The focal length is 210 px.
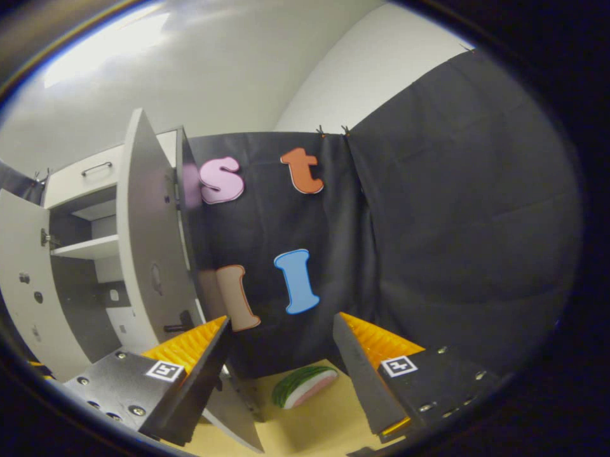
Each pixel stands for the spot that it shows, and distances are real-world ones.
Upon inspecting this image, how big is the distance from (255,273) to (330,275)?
0.338 m

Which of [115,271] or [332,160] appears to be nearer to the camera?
[115,271]

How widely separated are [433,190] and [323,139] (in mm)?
700

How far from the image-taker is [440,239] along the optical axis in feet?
2.262

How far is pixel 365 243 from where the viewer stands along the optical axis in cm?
97.6

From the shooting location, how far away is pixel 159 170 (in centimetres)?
29.5

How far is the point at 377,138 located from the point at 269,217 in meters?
0.723

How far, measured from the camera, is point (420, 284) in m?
0.768

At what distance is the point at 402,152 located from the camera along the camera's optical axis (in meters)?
0.805

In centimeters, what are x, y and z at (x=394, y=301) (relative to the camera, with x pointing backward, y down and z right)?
(-87.6, 39.6, 45.3)

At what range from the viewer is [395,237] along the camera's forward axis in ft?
2.934

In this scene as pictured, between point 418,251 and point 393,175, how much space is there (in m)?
0.409

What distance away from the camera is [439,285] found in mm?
684

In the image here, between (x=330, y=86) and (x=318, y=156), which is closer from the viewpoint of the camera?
(x=318, y=156)

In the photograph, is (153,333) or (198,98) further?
(198,98)

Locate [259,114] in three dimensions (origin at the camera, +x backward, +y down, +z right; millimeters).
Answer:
(-2035, -1553, -492)

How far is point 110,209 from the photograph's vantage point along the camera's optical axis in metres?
0.462
